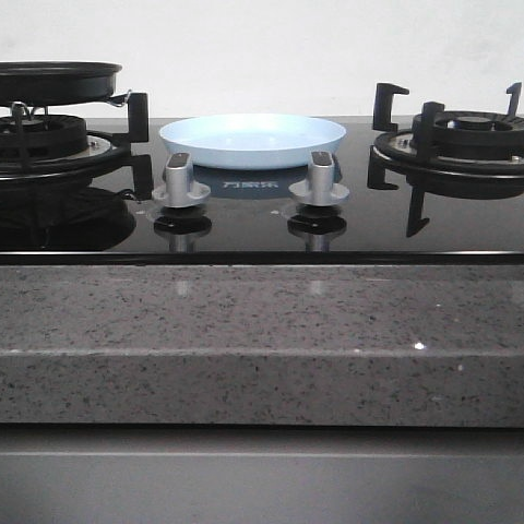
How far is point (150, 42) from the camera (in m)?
0.753
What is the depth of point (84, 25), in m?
0.750
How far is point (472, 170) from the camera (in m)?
0.448
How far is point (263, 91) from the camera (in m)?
0.772
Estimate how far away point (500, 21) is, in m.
0.737
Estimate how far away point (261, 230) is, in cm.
85.6
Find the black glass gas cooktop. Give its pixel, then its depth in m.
(249, 217), 0.848 m
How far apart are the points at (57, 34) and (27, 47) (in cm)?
4.7
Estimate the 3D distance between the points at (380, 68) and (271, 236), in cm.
29.3
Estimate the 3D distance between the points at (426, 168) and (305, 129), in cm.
16.7
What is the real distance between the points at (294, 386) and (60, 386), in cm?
10.5
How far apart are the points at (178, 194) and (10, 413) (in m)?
0.166
